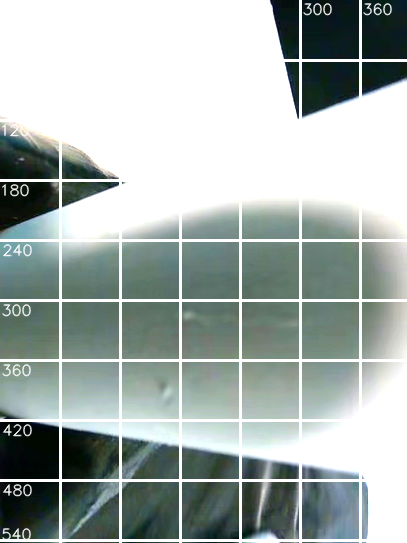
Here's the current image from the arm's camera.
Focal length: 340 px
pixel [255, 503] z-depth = 11.5 in
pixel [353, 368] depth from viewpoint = 1.8 in
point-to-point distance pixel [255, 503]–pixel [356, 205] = 12.8 in
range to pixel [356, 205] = 1.7 in
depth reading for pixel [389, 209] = 1.6 in
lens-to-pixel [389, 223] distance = 1.6 in
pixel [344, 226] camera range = 1.7 in
